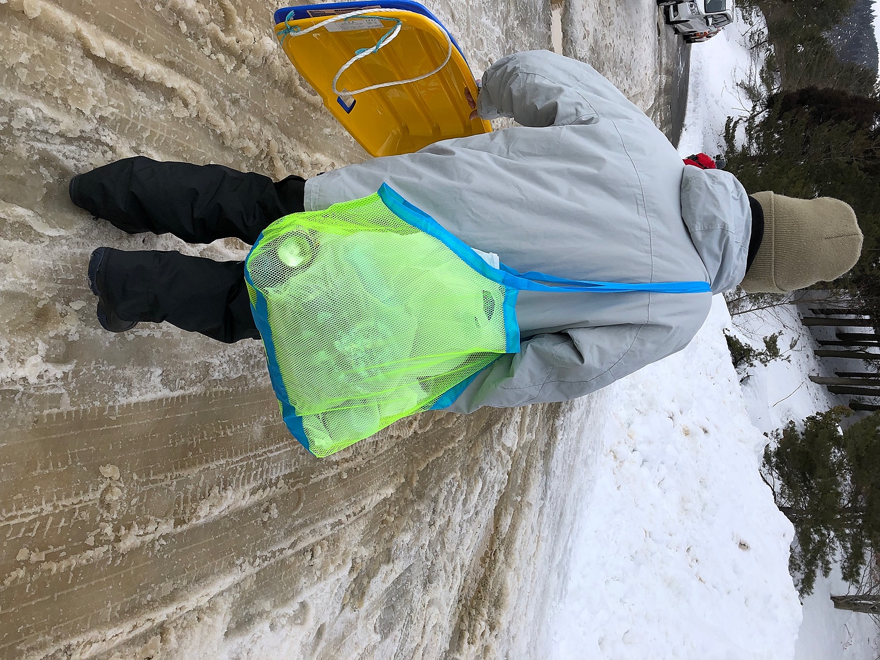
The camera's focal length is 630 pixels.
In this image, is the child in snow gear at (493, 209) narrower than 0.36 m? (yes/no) no
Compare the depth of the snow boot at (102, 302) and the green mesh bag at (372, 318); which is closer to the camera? the green mesh bag
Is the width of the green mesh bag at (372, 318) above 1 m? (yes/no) no
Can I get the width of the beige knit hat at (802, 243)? 0.21 m
